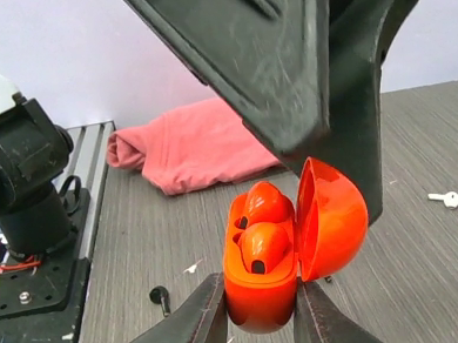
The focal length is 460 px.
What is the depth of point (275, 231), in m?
0.124
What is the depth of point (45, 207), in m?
0.436
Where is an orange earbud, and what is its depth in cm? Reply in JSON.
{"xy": [264, 241], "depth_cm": 12.2}
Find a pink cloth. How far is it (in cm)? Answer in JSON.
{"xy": [196, 146], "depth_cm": 57.5}
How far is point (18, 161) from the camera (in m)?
0.384
